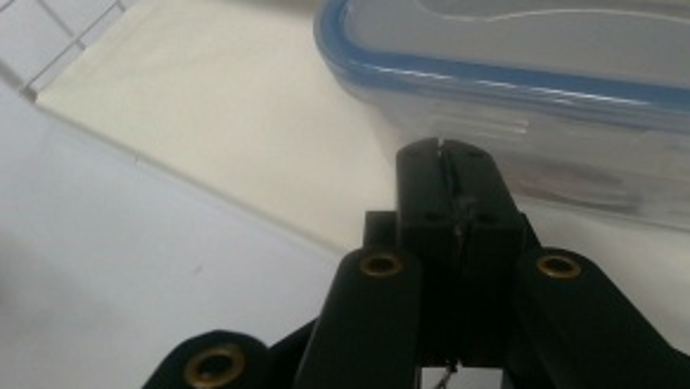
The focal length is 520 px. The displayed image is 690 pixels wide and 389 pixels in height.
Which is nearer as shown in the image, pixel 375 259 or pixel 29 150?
pixel 375 259

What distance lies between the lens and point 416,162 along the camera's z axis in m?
0.095

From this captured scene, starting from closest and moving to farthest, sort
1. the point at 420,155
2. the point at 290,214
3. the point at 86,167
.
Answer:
the point at 420,155 < the point at 290,214 < the point at 86,167

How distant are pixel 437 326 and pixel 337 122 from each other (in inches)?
3.65

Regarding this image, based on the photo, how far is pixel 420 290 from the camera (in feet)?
0.226

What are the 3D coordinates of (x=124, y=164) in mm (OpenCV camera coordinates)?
(-82, -11, 199)

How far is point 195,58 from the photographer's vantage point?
19.7 centimetres

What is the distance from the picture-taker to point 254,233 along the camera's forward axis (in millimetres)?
167

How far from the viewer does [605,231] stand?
0.124m

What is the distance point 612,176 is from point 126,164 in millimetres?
168

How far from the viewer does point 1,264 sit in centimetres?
18.8

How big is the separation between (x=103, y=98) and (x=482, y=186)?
0.164m

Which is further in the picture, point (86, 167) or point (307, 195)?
point (86, 167)

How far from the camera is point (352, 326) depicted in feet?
0.208

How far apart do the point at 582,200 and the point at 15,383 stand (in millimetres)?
168

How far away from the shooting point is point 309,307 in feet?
0.490

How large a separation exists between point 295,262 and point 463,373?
0.063m

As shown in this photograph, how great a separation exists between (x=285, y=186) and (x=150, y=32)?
10.7cm

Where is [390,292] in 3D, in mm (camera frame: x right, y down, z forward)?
(6, 13, 69)

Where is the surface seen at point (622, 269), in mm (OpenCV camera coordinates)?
(66, 18, 118)

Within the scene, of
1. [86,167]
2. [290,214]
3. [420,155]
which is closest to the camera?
[420,155]

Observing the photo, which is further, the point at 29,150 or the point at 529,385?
the point at 29,150

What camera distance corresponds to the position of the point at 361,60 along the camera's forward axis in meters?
0.105
